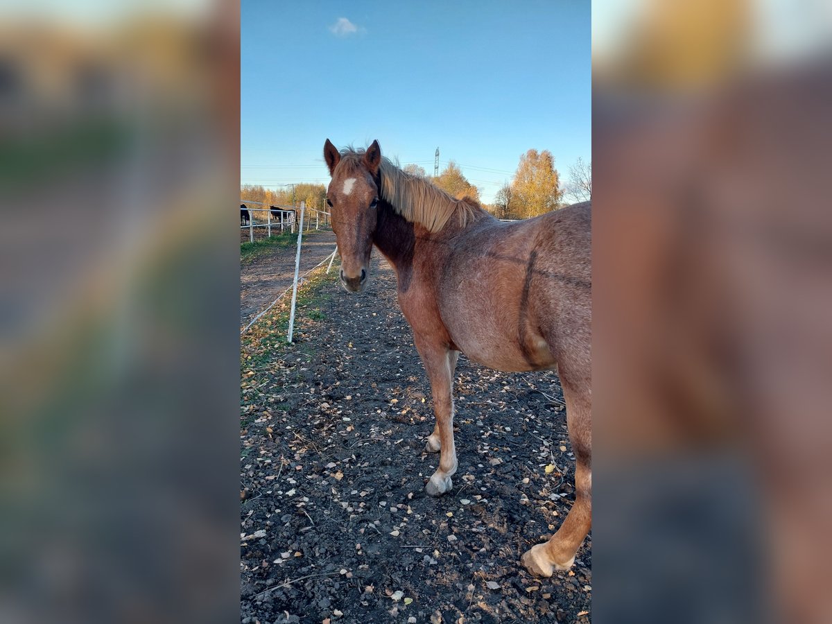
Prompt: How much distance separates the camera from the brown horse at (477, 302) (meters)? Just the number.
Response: 1.91

